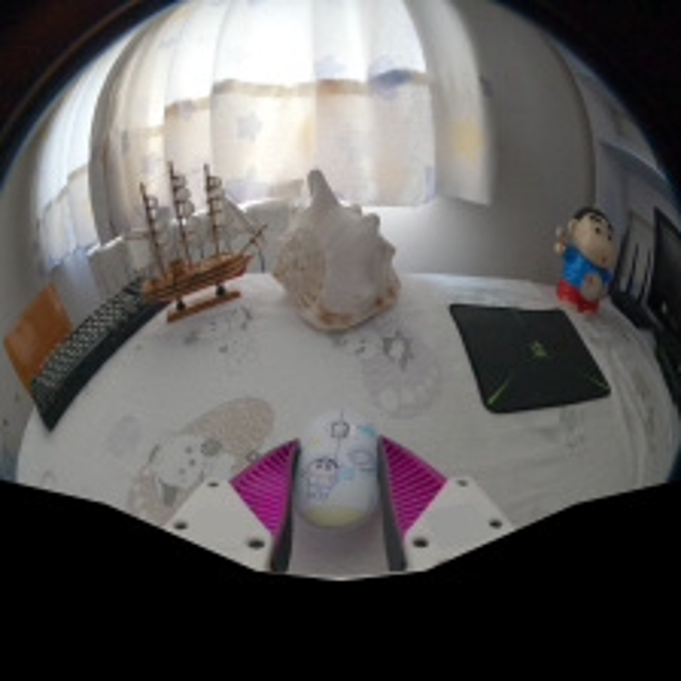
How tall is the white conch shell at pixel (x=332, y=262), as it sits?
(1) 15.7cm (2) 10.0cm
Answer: 1
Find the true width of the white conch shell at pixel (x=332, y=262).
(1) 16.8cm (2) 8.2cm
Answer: 1
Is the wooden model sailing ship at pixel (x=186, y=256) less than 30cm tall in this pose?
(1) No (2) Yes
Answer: 2
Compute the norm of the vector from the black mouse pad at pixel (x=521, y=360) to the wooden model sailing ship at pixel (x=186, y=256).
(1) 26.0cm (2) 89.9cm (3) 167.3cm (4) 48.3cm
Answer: 4
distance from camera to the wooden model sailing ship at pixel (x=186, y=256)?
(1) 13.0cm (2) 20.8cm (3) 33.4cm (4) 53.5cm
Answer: 3
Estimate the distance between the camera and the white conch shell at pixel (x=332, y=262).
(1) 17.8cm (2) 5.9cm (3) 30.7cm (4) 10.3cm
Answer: 3
